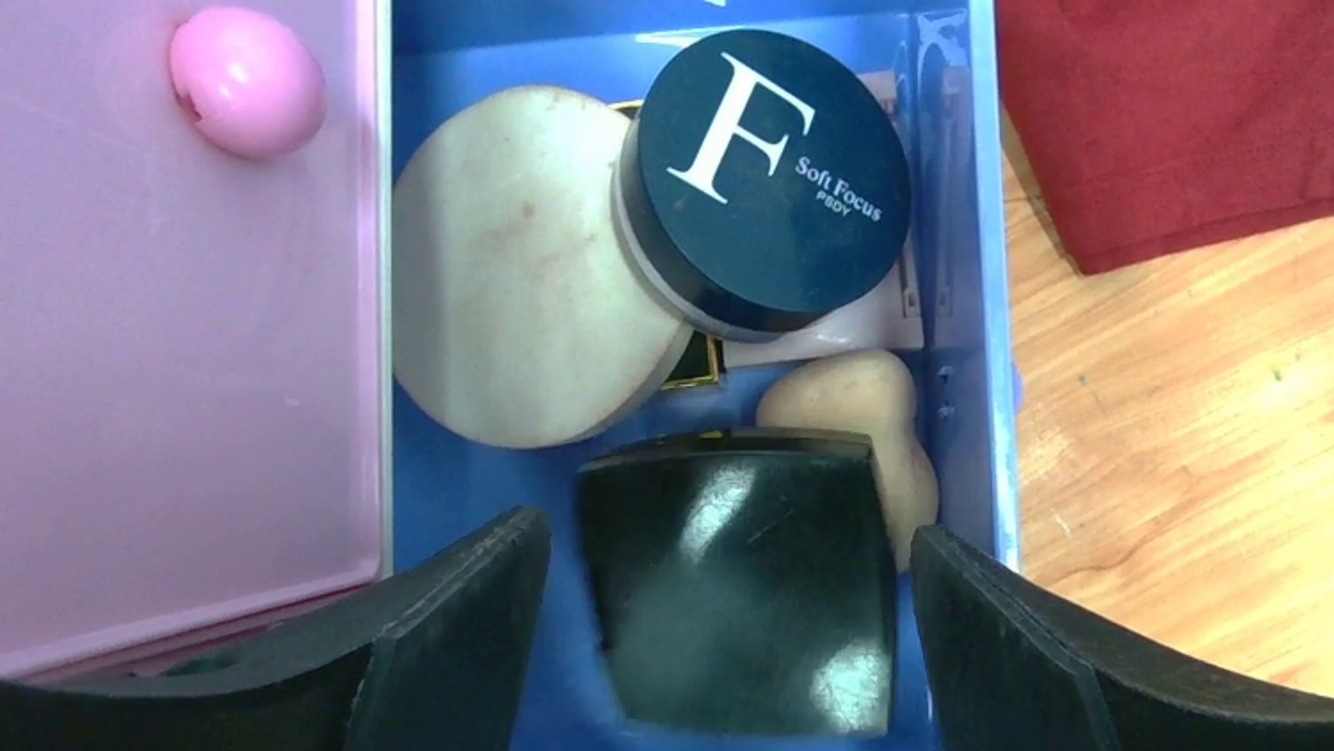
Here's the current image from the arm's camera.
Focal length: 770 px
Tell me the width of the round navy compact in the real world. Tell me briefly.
Maybe 6.4 cm.
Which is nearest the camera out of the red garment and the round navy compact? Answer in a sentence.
I'd say the round navy compact.
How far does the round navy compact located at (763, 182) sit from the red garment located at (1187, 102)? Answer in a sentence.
I'd say 19.3 cm.
